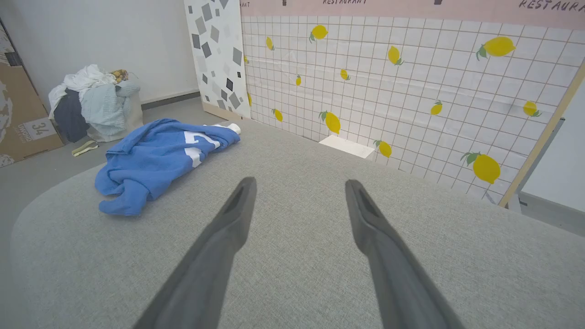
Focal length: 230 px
Quick question, how long is the garment at pixel <74, 126>? A rough figure will do.
Probably 22 centimeters.
Estimate depth: the garment at pixel <74, 126>. A rough figure will do.
110 centimeters.
